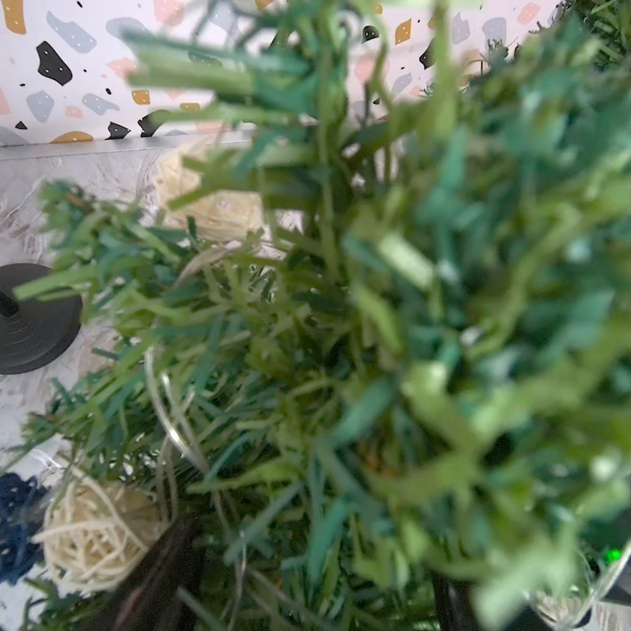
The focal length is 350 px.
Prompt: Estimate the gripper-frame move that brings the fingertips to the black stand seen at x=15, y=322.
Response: left by 30.5 cm, down by 6.8 cm, forward by 25.8 cm

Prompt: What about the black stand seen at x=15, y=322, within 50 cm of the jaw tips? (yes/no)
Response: yes

